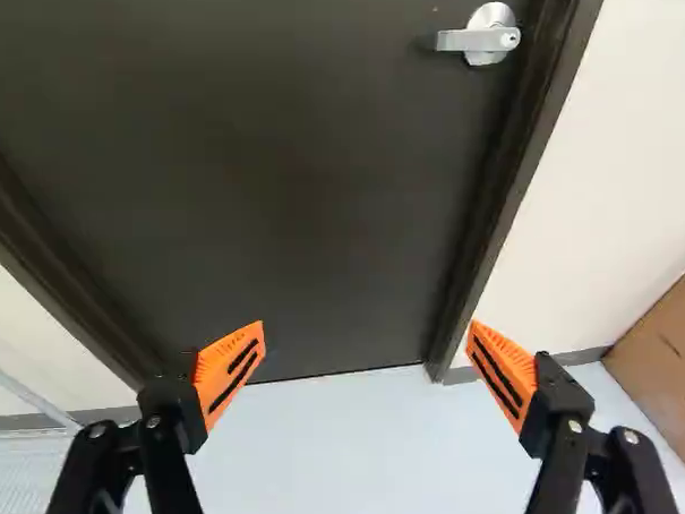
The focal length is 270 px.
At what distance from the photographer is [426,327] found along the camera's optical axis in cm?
89.3

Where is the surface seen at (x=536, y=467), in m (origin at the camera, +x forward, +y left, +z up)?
(0.702, -0.551, -0.599)

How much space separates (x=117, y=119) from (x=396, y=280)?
0.662 meters

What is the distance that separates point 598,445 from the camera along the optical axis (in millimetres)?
93

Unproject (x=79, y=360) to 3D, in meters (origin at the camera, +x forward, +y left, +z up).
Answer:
(0.750, 0.709, -0.282)

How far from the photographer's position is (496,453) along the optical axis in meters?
0.734

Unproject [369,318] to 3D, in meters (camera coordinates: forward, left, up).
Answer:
(0.837, -0.086, -0.195)

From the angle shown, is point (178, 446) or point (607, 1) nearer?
point (178, 446)

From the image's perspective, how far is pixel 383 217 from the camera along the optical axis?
0.624 m

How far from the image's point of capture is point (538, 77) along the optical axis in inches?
16.43

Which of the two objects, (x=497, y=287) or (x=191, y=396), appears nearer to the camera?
(x=191, y=396)

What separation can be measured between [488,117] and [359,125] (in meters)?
0.247

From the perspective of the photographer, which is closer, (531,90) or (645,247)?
(531,90)

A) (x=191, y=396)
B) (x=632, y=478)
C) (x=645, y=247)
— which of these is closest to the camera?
(x=632, y=478)

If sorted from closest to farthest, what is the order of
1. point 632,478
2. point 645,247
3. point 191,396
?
point 632,478, point 191,396, point 645,247

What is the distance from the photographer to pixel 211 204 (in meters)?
0.578

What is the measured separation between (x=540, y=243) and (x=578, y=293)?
27.0cm

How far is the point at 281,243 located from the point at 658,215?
2.868 ft

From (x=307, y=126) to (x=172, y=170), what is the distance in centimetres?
26.9

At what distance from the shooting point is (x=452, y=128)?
0.513 m

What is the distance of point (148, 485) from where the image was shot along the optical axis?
8.5cm

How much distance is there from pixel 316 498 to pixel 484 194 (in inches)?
34.05

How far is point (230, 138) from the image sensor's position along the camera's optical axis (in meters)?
0.502
